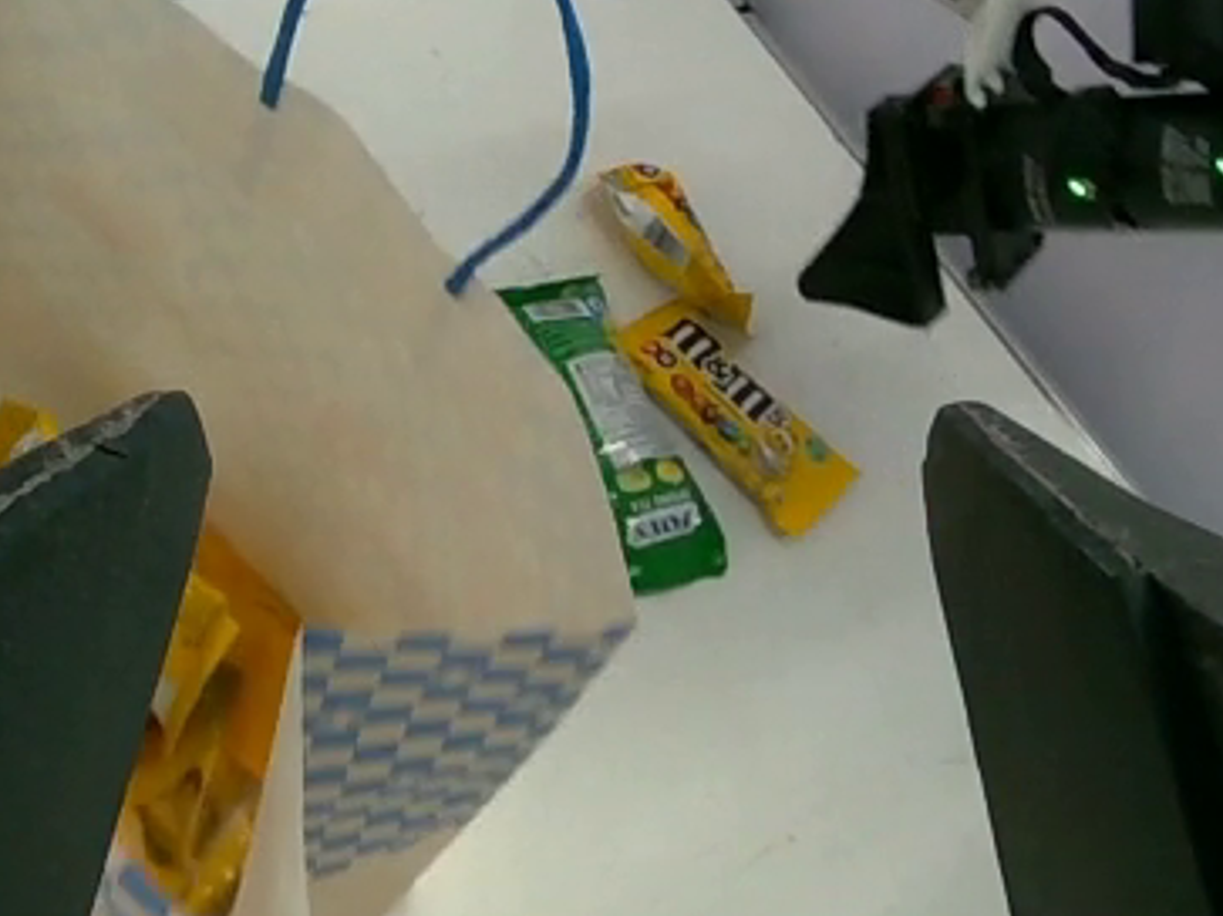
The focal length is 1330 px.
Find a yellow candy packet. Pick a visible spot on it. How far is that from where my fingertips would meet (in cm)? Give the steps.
Where the fingertips would meet: at (557, 427), depth ≈ 14.9 cm
Yellow candy packet: at (641, 197), depth ≈ 73.9 cm
Ahead = object depth − fingertip depth = 73.9 − 14.9 = 59.0 cm
Right of the fingertips ≈ 2.6 cm
Down from the fingertips ≈ -6.2 cm
Straight-line distance = √(ahead² + right² + down²) = √(59.0² + 2.6² + (-6.2)²) = 59.4 cm
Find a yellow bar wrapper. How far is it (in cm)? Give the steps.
Position in the image: (732, 415)
Opposite edges: (638, 321), (828, 511)
Size in pixels = √((828 − 638)² + (511 − 321)²) = 269 px
Actual size ≈ 14.1 cm
Depth = focal length × actual size ÷ size in pixels = 1330 × 14.1 ÷ 269 = 69.7 cm
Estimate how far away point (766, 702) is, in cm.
61.9
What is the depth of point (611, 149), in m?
0.813
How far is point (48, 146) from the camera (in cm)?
40.9
